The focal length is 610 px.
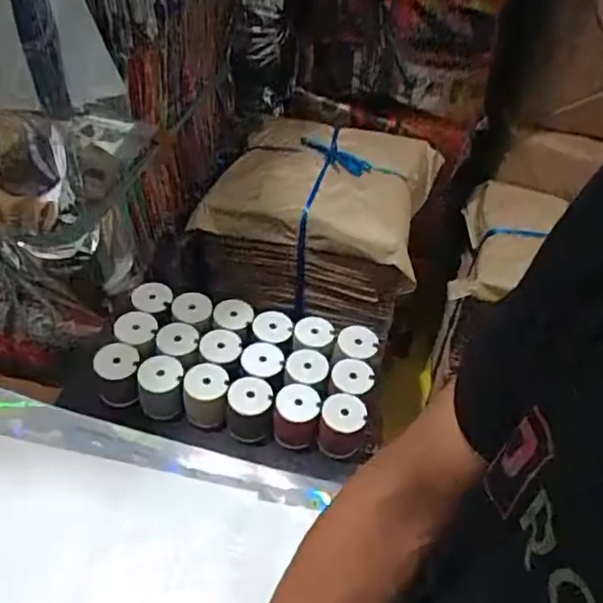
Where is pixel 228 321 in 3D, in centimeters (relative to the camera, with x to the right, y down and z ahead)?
(-10.0, 2.8, 82.8)

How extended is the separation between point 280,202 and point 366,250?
0.177 m

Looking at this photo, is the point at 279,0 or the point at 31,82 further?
the point at 279,0

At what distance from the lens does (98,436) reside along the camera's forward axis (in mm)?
750

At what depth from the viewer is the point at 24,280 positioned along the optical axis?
86.5cm

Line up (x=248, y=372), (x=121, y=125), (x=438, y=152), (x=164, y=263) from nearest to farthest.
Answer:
(x=121, y=125), (x=248, y=372), (x=164, y=263), (x=438, y=152)

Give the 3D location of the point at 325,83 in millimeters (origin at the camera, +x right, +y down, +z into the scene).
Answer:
(50, -460, 1277)

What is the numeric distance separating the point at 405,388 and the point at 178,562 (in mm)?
1238

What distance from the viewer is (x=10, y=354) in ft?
3.165

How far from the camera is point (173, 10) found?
86.3 cm

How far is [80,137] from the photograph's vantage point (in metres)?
0.686

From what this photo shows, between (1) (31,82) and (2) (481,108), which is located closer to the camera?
(1) (31,82)

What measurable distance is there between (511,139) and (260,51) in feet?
1.950

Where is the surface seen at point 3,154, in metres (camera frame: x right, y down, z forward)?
(-0.347, -0.171, 0.705)

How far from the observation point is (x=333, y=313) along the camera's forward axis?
45.41 inches

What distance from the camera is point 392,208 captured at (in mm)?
1076

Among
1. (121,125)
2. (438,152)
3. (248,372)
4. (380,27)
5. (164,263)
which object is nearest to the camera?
(121,125)

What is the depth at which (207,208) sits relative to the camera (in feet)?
3.467

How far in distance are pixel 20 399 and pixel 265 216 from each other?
0.504 metres

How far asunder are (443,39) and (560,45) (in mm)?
237

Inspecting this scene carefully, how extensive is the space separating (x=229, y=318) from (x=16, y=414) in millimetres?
289

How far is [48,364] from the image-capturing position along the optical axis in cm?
96.3
